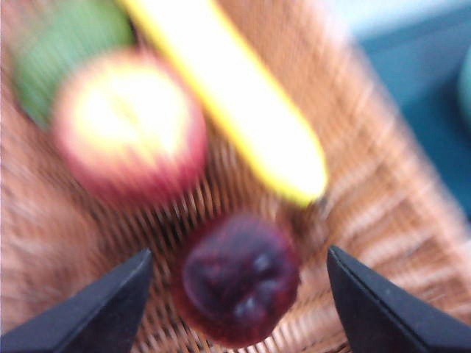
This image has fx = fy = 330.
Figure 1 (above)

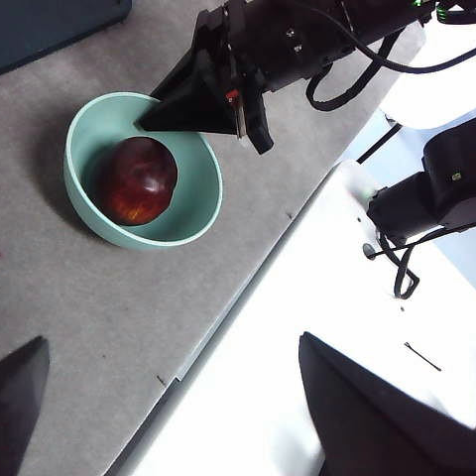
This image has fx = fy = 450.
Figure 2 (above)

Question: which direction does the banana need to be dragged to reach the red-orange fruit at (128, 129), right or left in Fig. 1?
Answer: left

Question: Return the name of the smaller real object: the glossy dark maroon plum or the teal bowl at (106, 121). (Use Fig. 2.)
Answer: the glossy dark maroon plum

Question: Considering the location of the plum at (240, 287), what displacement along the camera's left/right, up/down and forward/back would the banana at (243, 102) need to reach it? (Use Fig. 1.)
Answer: 0.2 centimeters to the left / 8.7 centimeters down / 5.1 centimeters back

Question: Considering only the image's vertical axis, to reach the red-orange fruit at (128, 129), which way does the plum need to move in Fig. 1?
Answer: up

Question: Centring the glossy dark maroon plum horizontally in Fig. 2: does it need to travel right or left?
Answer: right

